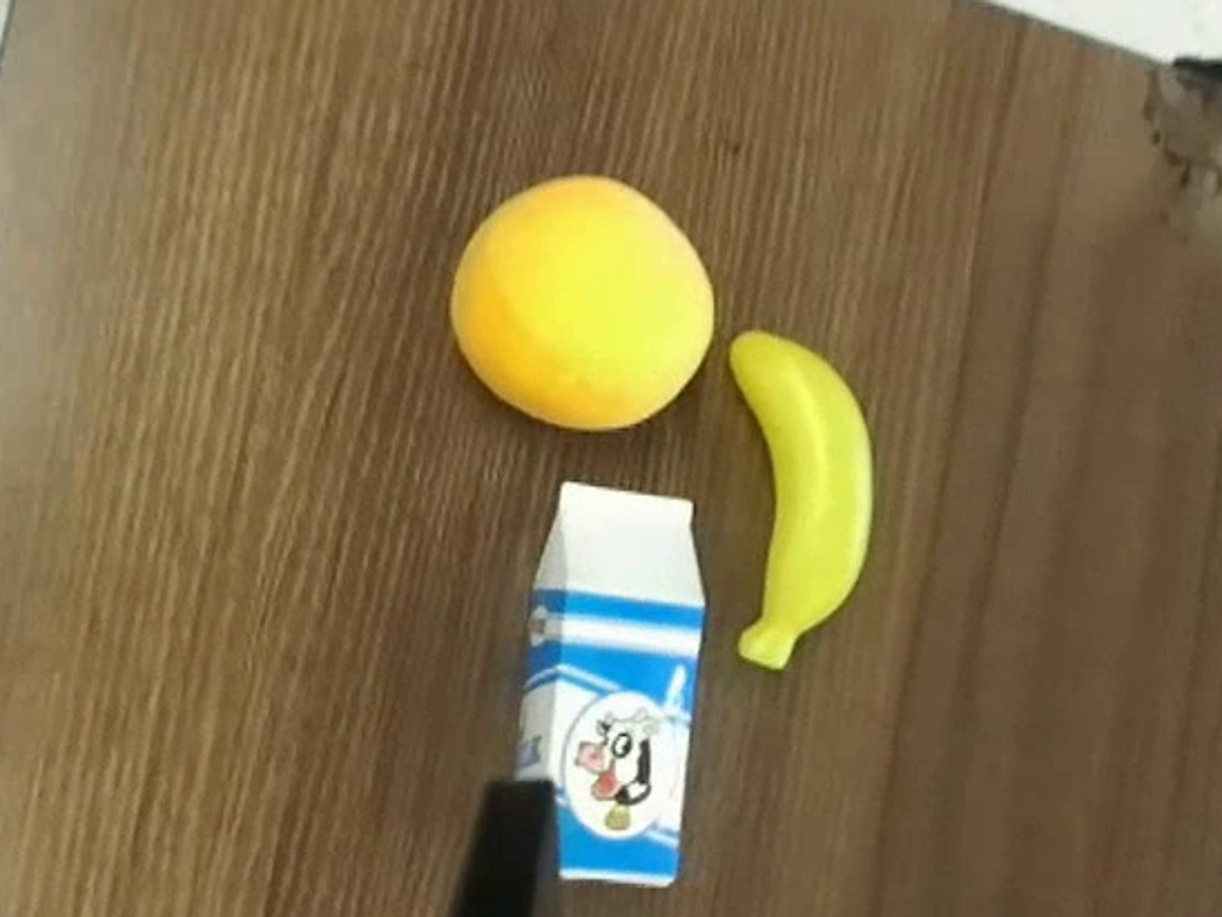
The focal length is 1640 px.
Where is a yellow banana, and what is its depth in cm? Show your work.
Pixel: (799, 402)
Endpoints: (797, 344), (808, 630)
Apparent size = √((808 - 797)² + (630 - 344)²) = 286 px
True size ≈ 8.3 cm
Distance from the camera = focal length × true size / apparent size = 1640 × 8.3 / 286 = 47.6 cm
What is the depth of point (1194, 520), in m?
0.541
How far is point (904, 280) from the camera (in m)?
0.502
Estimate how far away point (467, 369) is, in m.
0.458
